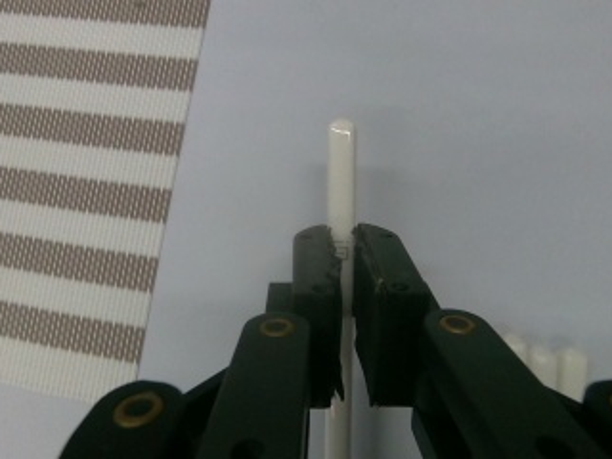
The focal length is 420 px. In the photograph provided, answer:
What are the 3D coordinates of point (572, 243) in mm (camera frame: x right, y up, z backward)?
(78, -4, -121)

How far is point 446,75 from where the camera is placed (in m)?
0.130

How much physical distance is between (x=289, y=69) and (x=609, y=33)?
98mm

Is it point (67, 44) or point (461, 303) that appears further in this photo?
point (67, 44)

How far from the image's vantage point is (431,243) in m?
0.125

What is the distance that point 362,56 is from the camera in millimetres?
134

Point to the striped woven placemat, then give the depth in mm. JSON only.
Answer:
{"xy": [33, 173], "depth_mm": 142}

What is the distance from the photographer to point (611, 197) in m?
0.121

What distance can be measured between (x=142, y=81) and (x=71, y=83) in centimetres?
2.6

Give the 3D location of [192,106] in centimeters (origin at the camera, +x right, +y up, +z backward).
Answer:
(-3.8, 4.1, -13.8)

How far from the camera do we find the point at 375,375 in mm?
75

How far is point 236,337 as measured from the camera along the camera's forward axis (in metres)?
0.128

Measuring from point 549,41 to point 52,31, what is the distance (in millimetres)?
168

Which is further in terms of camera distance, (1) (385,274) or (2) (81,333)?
(2) (81,333)

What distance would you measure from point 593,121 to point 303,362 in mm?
119

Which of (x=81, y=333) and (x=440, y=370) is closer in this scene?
(x=440, y=370)

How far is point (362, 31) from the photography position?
13.5 cm

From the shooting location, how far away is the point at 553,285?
120mm

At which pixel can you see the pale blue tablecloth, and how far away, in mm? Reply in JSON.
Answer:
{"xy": [492, 115], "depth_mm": 127}
